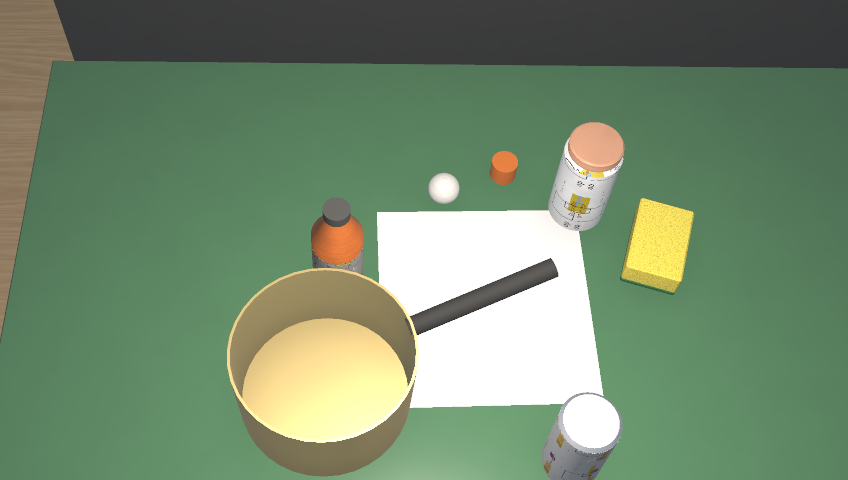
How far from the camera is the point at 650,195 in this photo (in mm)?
1358

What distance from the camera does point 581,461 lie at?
3.512ft

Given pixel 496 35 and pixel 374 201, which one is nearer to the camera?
pixel 374 201

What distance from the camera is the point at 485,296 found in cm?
112.0

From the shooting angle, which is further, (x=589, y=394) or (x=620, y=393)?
(x=620, y=393)

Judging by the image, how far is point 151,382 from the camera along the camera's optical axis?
1.184 m

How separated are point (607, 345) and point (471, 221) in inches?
9.10

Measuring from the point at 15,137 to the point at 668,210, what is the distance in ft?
4.877

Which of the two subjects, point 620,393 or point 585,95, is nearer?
point 620,393

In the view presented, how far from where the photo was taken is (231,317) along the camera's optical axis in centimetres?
123.2

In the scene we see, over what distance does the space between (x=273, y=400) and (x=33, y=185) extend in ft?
1.403

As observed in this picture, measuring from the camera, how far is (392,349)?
1.218 m

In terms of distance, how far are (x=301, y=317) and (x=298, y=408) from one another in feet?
0.358

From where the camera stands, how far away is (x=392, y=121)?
1395 millimetres

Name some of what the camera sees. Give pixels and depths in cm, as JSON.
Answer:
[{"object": "jar", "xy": [586, 176], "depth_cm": 121.5}, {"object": "ball", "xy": [443, 188], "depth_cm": 130.0}]

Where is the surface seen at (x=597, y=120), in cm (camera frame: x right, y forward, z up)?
(23.6, 141.6, 16.2)

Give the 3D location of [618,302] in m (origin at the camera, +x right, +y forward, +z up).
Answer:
(0.237, 1.273, -0.076)

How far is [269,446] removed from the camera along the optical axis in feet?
3.618
